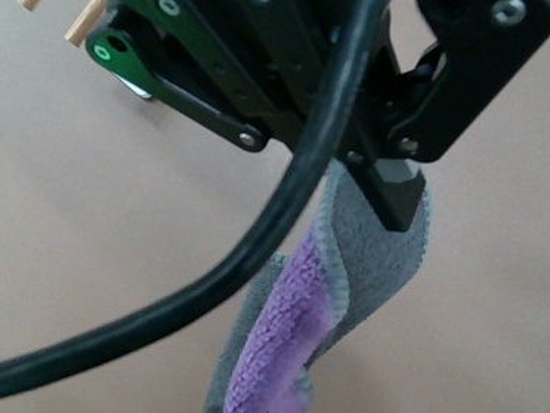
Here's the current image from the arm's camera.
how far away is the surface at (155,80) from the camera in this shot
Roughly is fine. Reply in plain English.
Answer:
I'd say 15 cm.
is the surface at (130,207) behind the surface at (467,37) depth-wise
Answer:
yes
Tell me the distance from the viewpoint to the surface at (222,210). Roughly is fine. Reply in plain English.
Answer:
52 cm.
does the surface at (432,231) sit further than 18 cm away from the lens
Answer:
yes
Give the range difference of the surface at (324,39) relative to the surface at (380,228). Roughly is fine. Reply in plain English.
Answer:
My estimate is -7 cm.
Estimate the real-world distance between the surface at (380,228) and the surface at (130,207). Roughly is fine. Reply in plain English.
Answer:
~41 cm
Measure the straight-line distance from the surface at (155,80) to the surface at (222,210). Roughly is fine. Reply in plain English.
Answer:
Around 37 cm, point to point.
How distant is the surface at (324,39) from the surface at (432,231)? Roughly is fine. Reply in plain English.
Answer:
Roughly 36 cm in a straight line.
